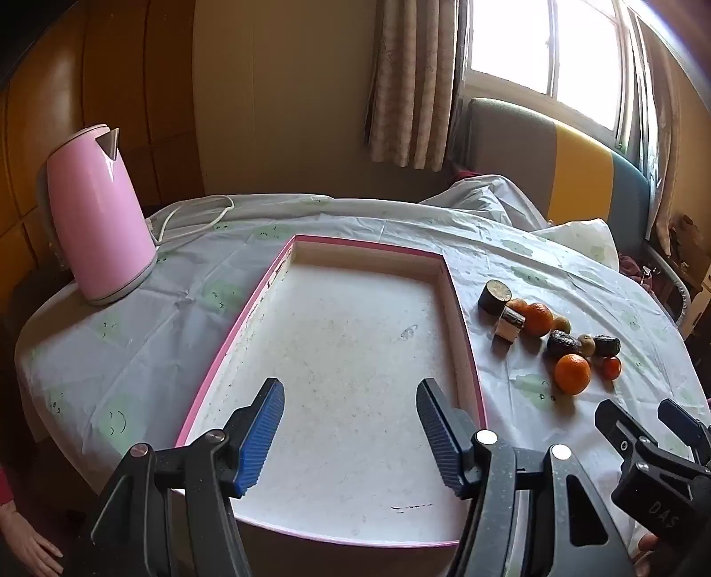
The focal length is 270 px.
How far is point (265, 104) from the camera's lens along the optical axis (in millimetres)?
1055

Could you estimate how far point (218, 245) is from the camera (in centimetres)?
36.3

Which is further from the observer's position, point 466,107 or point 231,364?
point 466,107

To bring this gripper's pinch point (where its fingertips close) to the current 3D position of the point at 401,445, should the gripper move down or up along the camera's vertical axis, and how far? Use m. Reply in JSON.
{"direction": "down", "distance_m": 0.059}

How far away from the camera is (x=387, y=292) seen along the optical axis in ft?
0.977

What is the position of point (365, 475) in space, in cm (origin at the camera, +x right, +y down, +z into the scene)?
(1.0, 10.6, 15.1)

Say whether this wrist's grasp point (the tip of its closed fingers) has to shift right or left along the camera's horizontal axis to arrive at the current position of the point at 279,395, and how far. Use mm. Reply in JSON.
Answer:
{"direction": "left", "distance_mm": 29}

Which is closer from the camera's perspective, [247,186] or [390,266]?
[390,266]

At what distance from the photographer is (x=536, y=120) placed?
2.316ft

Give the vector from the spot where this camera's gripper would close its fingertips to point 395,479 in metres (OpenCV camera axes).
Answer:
(0.030, 0.074, 0.019)

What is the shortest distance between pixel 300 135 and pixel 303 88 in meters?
0.255

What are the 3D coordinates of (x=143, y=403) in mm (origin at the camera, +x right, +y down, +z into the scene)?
(-174, 79, 172)

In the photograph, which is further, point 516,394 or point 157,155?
point 157,155

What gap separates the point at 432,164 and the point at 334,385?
106.0 centimetres

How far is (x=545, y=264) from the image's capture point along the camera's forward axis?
391 millimetres

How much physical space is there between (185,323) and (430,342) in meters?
0.244

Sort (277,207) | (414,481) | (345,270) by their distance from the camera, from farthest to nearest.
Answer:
(277,207) → (345,270) → (414,481)

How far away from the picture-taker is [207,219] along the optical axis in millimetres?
431

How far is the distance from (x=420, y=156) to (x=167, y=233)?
0.935 meters

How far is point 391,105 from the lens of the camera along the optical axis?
842mm

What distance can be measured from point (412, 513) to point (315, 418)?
0.094 m

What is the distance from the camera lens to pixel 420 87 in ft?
2.473

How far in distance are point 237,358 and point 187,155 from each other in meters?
1.624

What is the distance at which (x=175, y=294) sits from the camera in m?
0.279

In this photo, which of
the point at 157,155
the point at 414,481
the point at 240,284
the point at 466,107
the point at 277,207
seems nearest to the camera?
the point at 414,481

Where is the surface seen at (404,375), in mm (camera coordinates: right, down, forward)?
(45, 54, 216)

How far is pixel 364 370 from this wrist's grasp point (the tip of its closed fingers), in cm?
8.8
